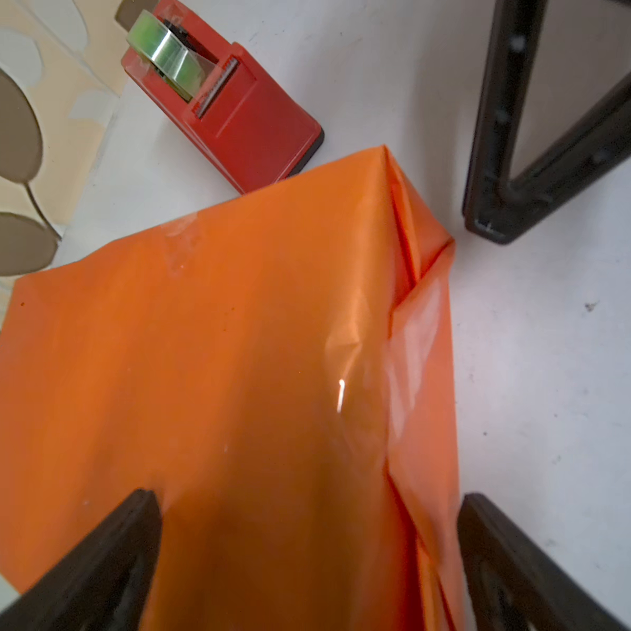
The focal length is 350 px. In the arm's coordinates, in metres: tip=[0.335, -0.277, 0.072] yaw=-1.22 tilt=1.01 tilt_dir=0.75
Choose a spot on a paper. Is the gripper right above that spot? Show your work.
Paper: pixel (216, 355)
Where the gripper would land: (308, 519)
Error right in the picture ≈ -0.018 m
Error up in the picture ≈ 0.041 m
Picture right, in the arm's axes = (cos(yaw), sin(yaw)) = (cos(-1.22), sin(-1.22)) = (0.344, -0.939)
Picture up, in the arm's axes = (-sin(yaw), cos(yaw)) = (0.939, 0.344)
Move = error right · picture right + error up · picture up = -0.018 · (0.344, -0.939) + 0.041 · (0.939, 0.344) = (0.032, 0.031) m
Goal = tip + move = (0.335, -0.277) + (0.032, 0.031) = (0.367, -0.246) m
Length of the move = √(0.032² + 0.031²) = 0.045 m
Lined up (within 0.02 m)? 0.045 ≥ 0.02, so no
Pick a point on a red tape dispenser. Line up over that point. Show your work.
Red tape dispenser: pixel (222, 110)
Where the gripper would land: (308, 519)
Error right in the picture ≈ -0.043 m
Error up in the picture ≈ 0.170 m
Picture right, in the arm's axes = (cos(yaw), sin(yaw)) = (cos(-1.22), sin(-1.22)) = (0.344, -0.939)
Picture up, in the arm's axes = (-sin(yaw), cos(yaw)) = (0.939, 0.344)
Move = error right · picture right + error up · picture up = -0.043 · (0.344, -0.939) + 0.170 · (0.939, 0.344) = (0.145, 0.099) m
Goal = tip + move = (0.335, -0.277) + (0.145, 0.099) = (0.480, -0.178) m
Length of the move = √(0.145² + 0.099²) = 0.176 m
Lined up before moving (within 0.02 m)? 0.176 ≥ 0.02, so no
